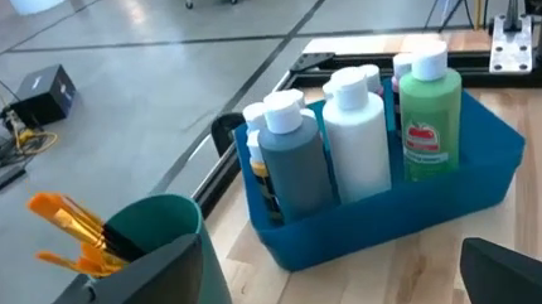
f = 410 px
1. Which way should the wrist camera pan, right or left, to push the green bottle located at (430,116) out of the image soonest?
Left
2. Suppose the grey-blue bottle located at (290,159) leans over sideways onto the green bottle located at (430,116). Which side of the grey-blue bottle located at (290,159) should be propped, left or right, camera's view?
Right
